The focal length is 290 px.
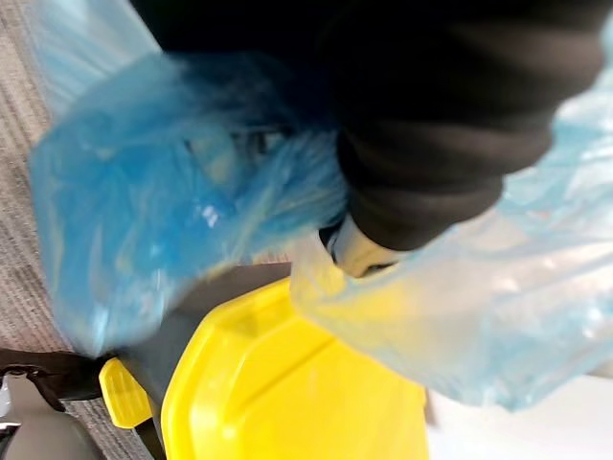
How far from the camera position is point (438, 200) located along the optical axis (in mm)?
53

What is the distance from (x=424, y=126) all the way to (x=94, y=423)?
2.588 feet

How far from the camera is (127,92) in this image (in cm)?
9.0

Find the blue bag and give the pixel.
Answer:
(182, 201)

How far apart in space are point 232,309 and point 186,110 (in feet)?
0.522

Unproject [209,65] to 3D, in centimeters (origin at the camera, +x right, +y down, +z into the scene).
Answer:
(-2.5, -4.1, 6.9)

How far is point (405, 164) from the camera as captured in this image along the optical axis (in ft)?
0.162

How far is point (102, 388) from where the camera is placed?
0.438 metres

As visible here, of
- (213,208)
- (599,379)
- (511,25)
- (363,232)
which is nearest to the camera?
(511,25)

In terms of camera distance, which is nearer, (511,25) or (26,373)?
(511,25)

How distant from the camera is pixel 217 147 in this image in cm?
8.3

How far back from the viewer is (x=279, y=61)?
64mm

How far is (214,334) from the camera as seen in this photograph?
0.627 ft

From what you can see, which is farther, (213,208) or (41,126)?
(41,126)

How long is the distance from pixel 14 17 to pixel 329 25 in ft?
2.341

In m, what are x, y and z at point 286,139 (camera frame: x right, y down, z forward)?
(-0.007, -0.026, 0.076)

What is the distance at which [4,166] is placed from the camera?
44.2 centimetres

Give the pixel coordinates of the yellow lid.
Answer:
[286, 403]

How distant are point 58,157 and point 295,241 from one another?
0.326 ft
